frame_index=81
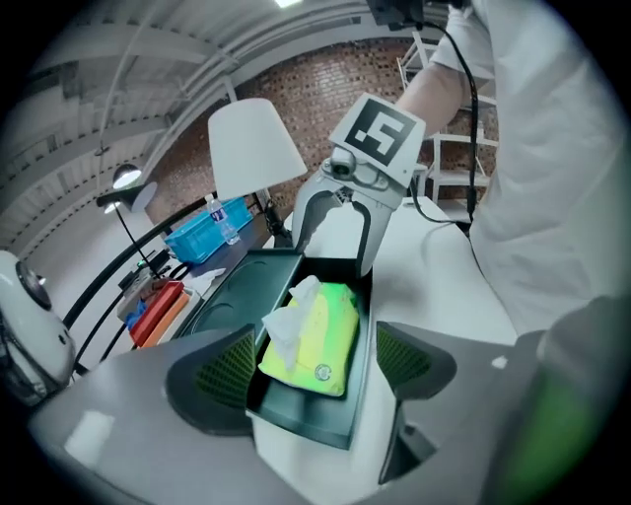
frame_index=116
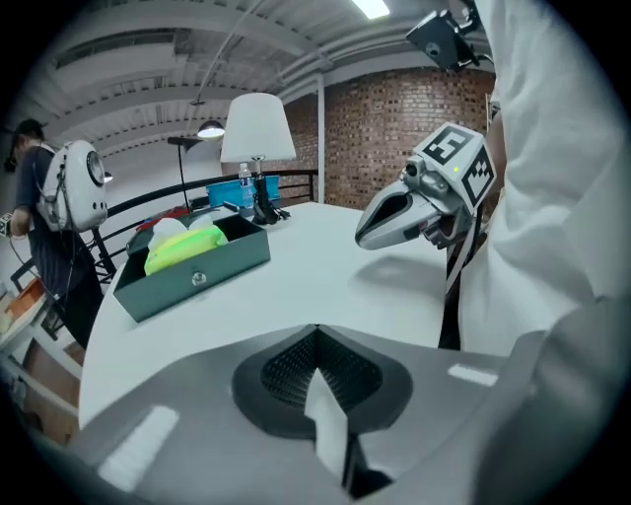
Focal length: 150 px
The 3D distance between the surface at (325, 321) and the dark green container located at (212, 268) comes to 0.172 m.
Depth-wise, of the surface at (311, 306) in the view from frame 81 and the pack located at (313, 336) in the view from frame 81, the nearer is the pack located at (313, 336) in the view from frame 81.
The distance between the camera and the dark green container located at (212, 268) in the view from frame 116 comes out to 0.189 m.
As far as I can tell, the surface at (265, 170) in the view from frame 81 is 0.255 m from the camera.
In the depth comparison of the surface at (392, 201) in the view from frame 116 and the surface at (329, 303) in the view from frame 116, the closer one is the surface at (329, 303) in the view from frame 116.
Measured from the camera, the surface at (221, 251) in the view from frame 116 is 0.191 m away.
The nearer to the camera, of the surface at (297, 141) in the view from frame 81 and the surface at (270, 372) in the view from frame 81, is the surface at (270, 372) in the view from frame 81.
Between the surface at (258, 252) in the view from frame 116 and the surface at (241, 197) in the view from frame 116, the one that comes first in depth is the surface at (258, 252) in the view from frame 116.
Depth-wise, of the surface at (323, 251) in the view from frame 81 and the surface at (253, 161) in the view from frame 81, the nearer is the surface at (253, 161) in the view from frame 81.
